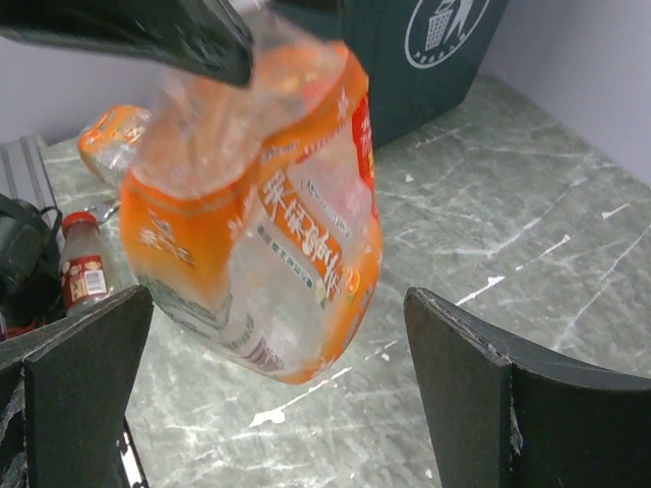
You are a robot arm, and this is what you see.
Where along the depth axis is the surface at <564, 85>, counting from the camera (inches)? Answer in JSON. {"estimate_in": 26.5}
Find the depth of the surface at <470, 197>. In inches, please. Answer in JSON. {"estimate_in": 23.5}
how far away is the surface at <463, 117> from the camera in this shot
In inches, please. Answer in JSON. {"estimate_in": 27.3}
